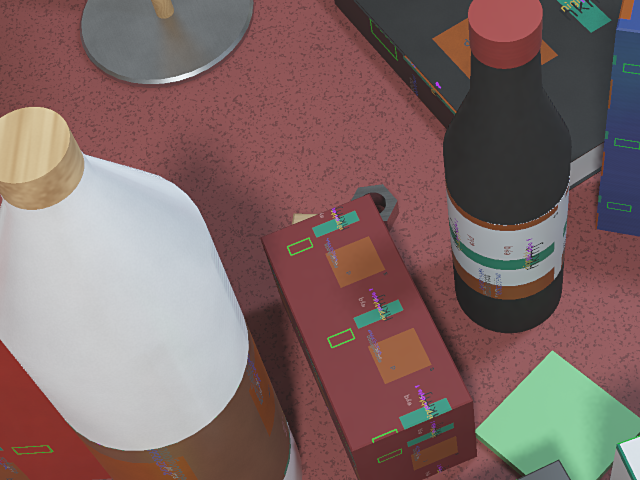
Input: dist the point at column 239, row 38 to the bottle near column 129, row 315?
Output: About 40.8 centimeters.
Input: distance between the point at column 290, row 356 and the box near column 372, row 345?
Output: About 9.7 centimeters.
Input: Please report the distance between the lens and the bottle near column 129, row 315.
Output: About 43.3 centimeters.
Input: Is the box near column 372, row 345 more than 100 centimeters from where the picture was taken? Return a boolean.
Output: False
